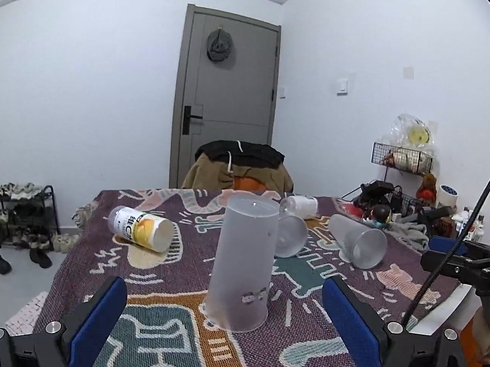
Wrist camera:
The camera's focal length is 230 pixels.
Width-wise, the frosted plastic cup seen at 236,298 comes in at 6.5 cm.
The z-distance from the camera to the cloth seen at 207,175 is 125.5 cm.
